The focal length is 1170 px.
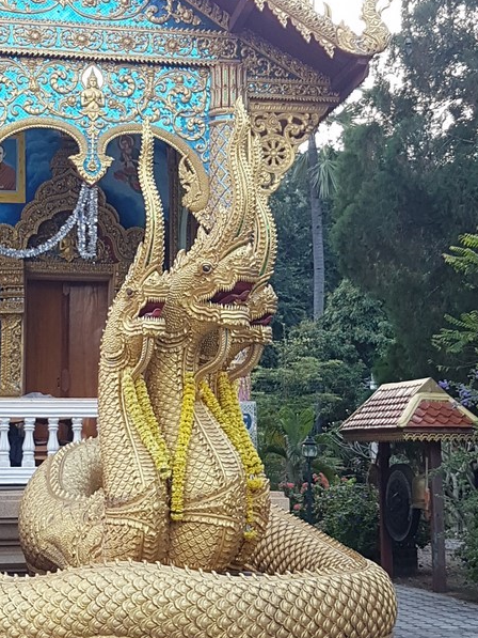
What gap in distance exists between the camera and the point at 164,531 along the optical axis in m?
6.16

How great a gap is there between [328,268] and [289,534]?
2485 cm

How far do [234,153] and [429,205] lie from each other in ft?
40.0

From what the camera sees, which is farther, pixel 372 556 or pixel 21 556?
pixel 372 556

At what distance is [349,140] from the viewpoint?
1900 cm

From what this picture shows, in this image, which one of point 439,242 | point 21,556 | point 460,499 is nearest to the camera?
point 21,556

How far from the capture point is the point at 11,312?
10914 millimetres

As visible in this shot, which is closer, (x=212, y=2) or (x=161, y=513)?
(x=161, y=513)

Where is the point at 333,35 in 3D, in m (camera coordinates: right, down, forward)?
(0.71, -2.13, 8.87)

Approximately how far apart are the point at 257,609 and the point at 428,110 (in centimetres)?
1419

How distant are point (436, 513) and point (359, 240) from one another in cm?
671

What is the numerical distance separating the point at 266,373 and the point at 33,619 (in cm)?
1744

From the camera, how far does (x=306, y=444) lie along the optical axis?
15.3 meters

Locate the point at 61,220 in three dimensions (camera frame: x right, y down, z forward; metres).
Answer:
(-1.71, -0.95, 11.23)

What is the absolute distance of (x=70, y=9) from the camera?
29.6 ft

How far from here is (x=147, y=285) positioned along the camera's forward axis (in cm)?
631

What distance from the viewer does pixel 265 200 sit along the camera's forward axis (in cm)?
657

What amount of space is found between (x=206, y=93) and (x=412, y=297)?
9037 millimetres

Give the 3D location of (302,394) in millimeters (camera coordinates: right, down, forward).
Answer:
(1252, 1499, 23212)

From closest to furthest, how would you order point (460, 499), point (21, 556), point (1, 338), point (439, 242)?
point (21, 556) < point (1, 338) < point (460, 499) < point (439, 242)

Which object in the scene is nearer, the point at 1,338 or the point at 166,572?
the point at 166,572

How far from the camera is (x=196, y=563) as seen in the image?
619cm

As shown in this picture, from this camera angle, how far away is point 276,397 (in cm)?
2223
